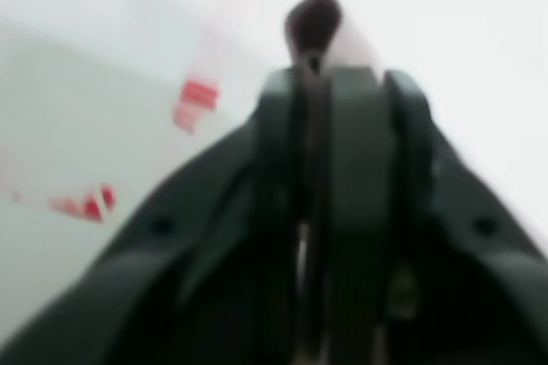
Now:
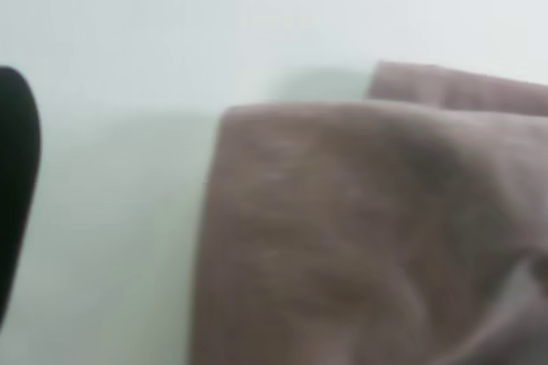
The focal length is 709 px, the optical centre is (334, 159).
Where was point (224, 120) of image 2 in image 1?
out of view
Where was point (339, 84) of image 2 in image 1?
out of view
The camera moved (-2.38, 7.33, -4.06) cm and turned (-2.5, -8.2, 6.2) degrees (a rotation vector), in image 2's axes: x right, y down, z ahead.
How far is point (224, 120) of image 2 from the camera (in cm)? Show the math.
Match in image 1: out of view, so can't triangulate
Depth ≈ 18.8 cm
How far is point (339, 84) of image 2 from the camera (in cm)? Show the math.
Match in image 1: out of view, so can't triangulate
Depth ≈ 19.2 cm
